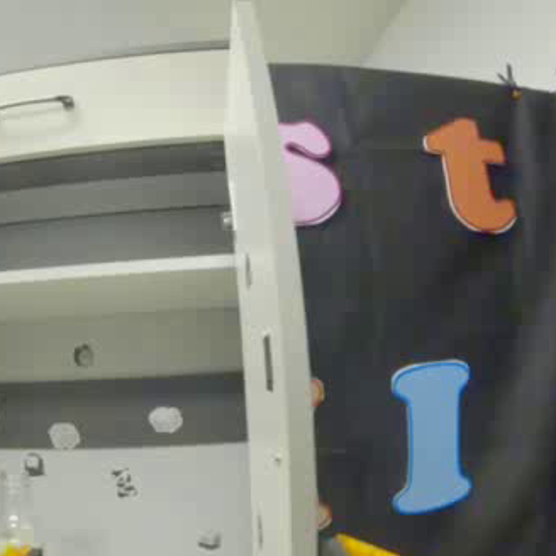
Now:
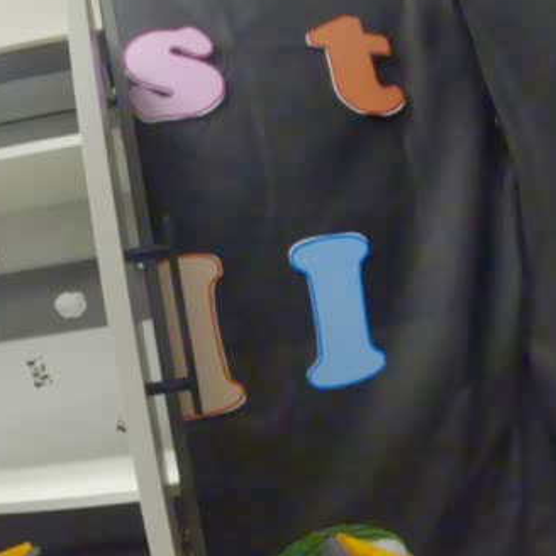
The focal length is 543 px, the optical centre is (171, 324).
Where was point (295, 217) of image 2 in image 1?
[401, 341]
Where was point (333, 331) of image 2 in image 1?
[424, 458]
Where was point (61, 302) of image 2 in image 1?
[156, 416]
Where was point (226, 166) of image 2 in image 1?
[338, 282]
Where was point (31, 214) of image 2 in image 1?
[133, 319]
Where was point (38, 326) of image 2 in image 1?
[128, 437]
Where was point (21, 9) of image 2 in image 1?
[151, 101]
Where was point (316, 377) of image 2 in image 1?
[401, 502]
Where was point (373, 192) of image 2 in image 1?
[479, 316]
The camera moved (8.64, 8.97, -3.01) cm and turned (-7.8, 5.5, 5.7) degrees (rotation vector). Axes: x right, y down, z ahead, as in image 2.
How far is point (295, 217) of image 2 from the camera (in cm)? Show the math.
In image 1: (401, 341)
Lens distortion: too large to triangulate
Depth by eye ≈ 95.7 cm
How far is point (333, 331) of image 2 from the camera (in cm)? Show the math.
In image 1: (424, 458)
Lens distortion: too large to triangulate
Depth by eye ≈ 96.4 cm
